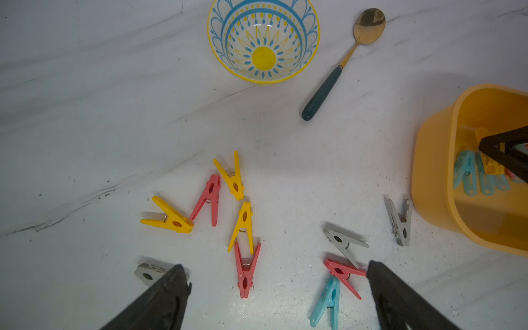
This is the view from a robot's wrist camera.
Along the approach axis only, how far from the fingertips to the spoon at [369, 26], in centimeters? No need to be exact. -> ~25 cm
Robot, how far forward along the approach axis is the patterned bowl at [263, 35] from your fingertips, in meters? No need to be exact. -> ~0.22 m
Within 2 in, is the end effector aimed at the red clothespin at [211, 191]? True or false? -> false
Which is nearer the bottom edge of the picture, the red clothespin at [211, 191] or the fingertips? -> the fingertips
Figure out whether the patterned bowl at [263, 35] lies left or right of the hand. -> left
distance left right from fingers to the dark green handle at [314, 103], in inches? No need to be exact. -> right by 2 in
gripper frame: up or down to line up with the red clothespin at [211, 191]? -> down
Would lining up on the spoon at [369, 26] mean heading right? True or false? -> true
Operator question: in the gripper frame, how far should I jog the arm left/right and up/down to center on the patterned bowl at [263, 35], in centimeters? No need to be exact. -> left by 1 cm / up by 12 cm
